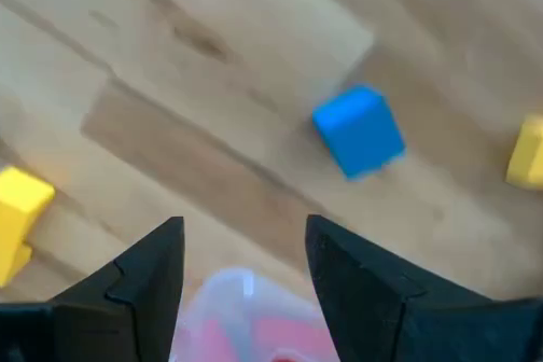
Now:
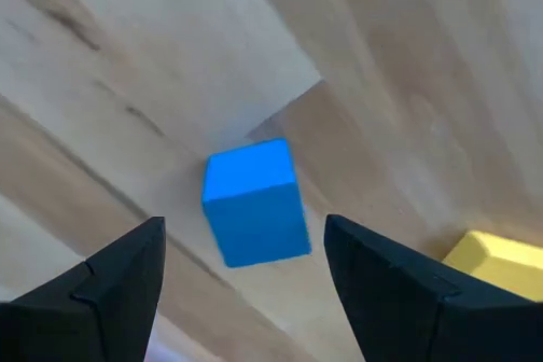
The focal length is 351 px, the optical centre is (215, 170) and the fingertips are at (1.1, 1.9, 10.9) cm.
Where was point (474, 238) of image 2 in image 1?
[530, 127]
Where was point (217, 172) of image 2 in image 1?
[325, 117]
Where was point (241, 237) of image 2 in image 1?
[355, 150]
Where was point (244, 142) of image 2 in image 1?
[334, 95]
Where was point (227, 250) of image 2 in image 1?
[346, 162]
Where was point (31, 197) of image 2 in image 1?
[188, 183]
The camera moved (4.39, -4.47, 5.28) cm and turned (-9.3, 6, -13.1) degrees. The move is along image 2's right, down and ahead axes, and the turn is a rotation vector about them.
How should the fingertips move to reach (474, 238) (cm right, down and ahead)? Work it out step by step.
Same point in image 1: (530, 127)
Lens distortion: small
Corrected for the turn = (530, 127) rotated by (9.3, -6, 13.1) degrees = (481, 139)
Parallax in y = 139 - 238 = -99 px
Pixels from centre = 139 - 170 = -31 px
Depth = (focal length * move down - pixels from centre * move ahead) / parallax = (351 * (-4.47) - (-31) * 5.28) / (-99) = (-1568.97 - (-163.68)) / (-99) = -1405.29 / (-99) = 14.2 cm
Right of the camera = (x - centre x) * depth / focal length = (474 - 215) * 14.2 / 351 = 10.5 cm
Down from the camera = (y - centre y) * depth / focal length = (238 - 170) * 14.2 / 351 = 2.8 cm
From the fingertips = (right, down, depth) - fingertips = (10.5, 2.8, 14.2) - (1.1, 1.9, 10.9) = (9.4, 0.9, 3.3) cm
Between the fingers? no
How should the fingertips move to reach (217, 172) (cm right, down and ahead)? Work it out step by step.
Same point in image 1: (325, 117)
Lens distortion: small
Corrected for the turn = (325, 117) rotated by (9.3, -6, 13.1) degrees = (304, 82)
Parallax in y = 82 - 172 = -90 px
Pixels from centre = 82 - 170 = -88 px
Depth = (focal length * move down - pixels from centre * move ahead) / parallax = (351 * (-4.47) - (-88) * 5.28) / (-90) = (-1568.97 - (-464.64)) / (-90) = -1104.33 / (-90) = 12.3 cm
Right of the camera = (x - centre x) * depth / focal length = (217 - 215) * 12.3 / 351 = 0.1 cm
Down from the camera = (y - centre y) * depth / focal length = (172 - 170) * 12.3 / 351 = 0.1 cm
From the fingertips = (right, down, depth) - fingertips = (0.1, 0.1, 12.3) - (1.1, 1.9, 10.9) = (-1.0, -1.8, 1.4) cm
Between the fingers? no
